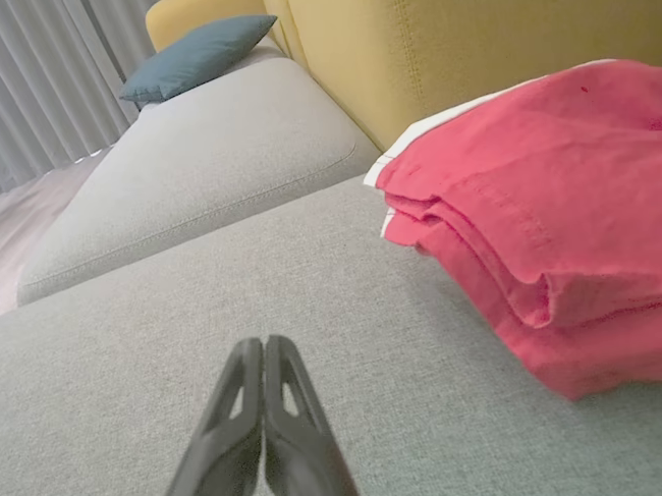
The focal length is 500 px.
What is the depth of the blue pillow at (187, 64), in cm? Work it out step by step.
Physical size ≈ 53.2 cm
Opposite edges: (132, 100), (264, 15)
Apparent size = √((264 − 132)² + (100 − 15)²) = 157 px
Distance from the camera = focal length × physical size ÷ apparent size = 500 × 53.2 ÷ 157 = 169.4 cm
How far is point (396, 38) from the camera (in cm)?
51.6
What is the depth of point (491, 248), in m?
0.17
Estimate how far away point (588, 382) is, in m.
0.17
